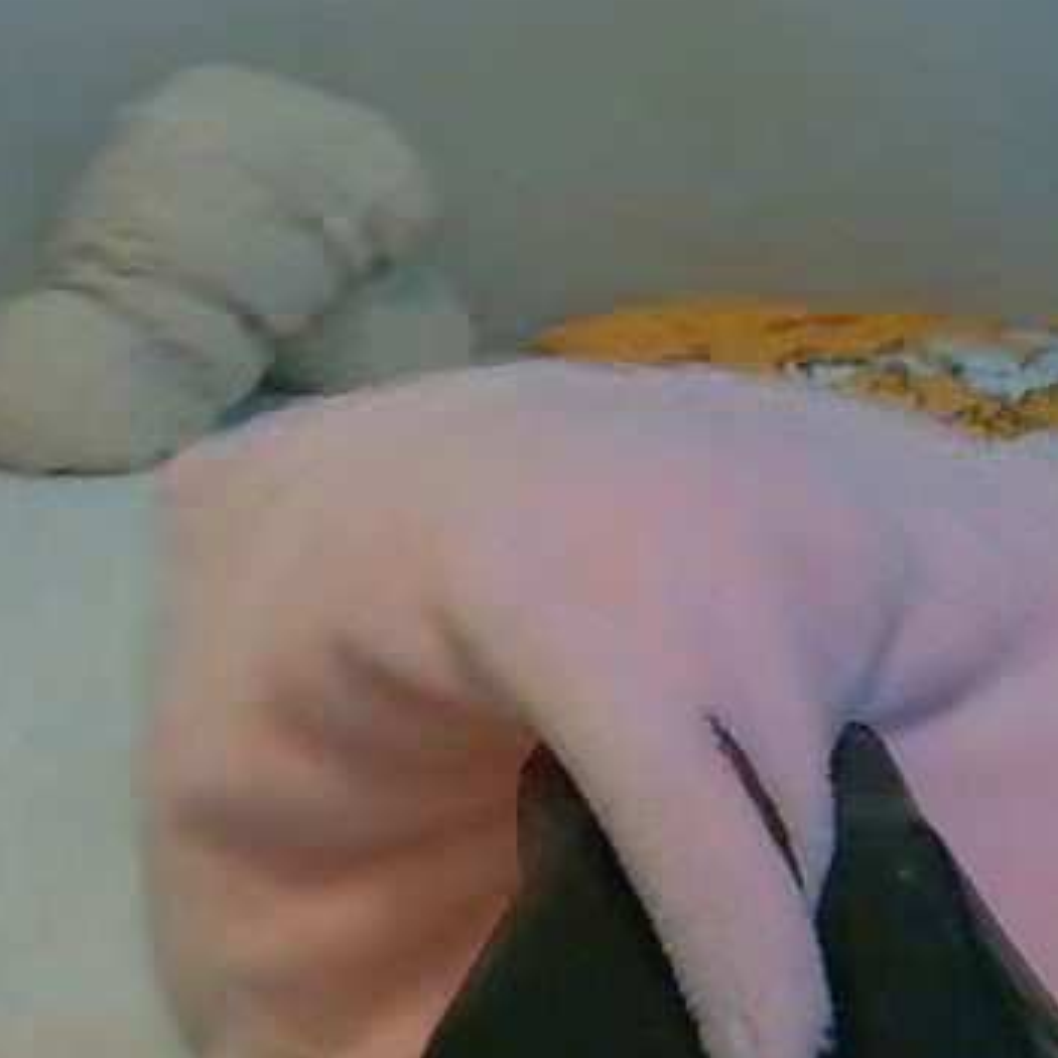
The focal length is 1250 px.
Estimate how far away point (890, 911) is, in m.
0.07
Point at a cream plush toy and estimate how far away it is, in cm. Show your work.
Pixel: (207, 261)
Opposite edges: (124, 110), (226, 414)
Size in pixels = sqrt((226 - 124)^2 + (414 - 110)^2) = 321 px
Actual size: about 23.8 cm
Depth = focal length * actual size / size in pixels = 1250 * 23.8 / 321 = 92.7 cm
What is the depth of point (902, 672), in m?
0.11
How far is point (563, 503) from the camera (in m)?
0.10
